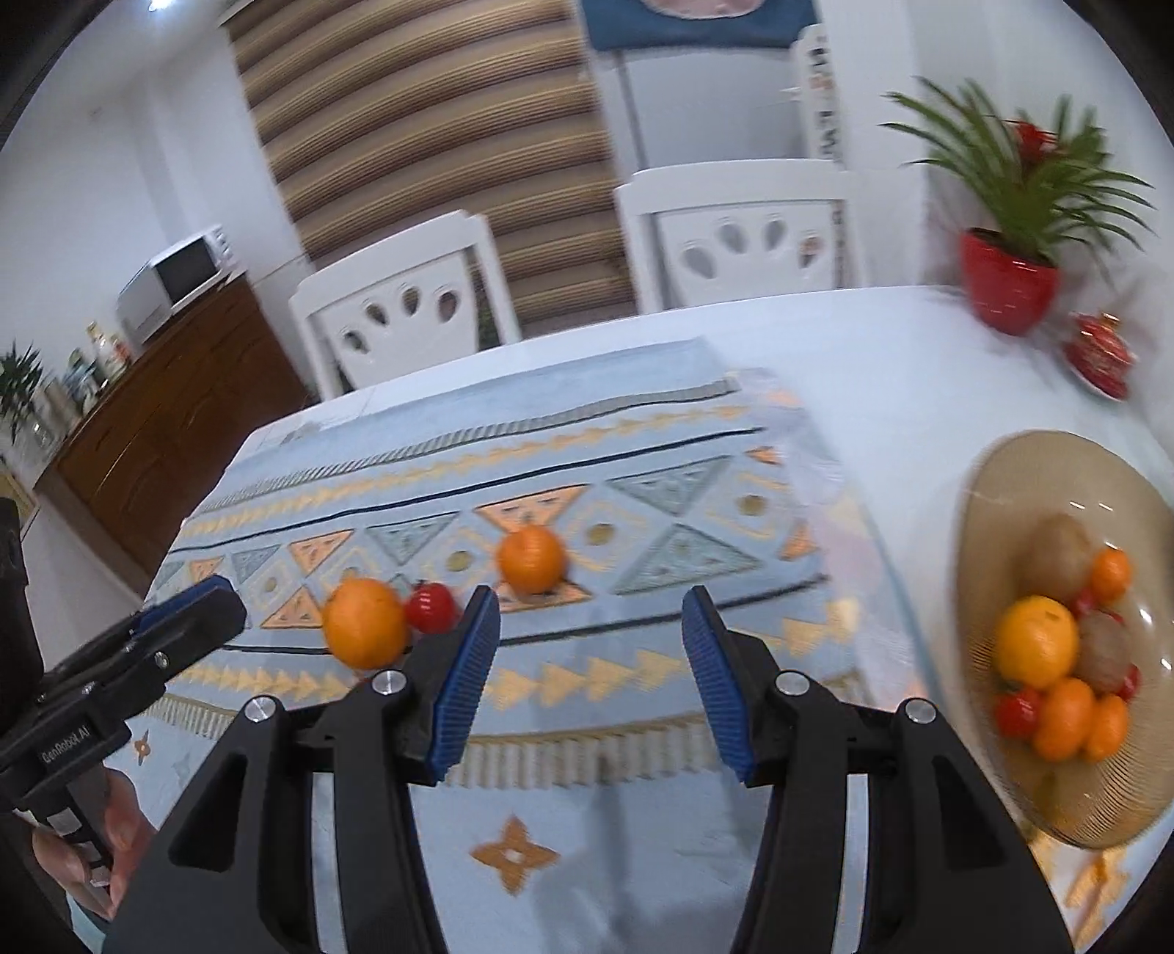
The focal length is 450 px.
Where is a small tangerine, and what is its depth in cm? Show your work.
Position in the image: (531, 558)
Edge pixels: (523, 525), (540, 595)
Apparent size = sqrt((540 - 523)^2 + (595 - 525)^2) = 72 px
True size ≈ 4.4 cm
Distance = focal length * true size / apparent size = 450 * 4.4 / 72 = 27.5 cm
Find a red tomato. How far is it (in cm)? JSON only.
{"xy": [431, 605], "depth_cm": 25.6}
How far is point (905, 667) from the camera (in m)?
0.188
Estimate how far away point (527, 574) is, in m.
0.261
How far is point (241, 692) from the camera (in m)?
0.257
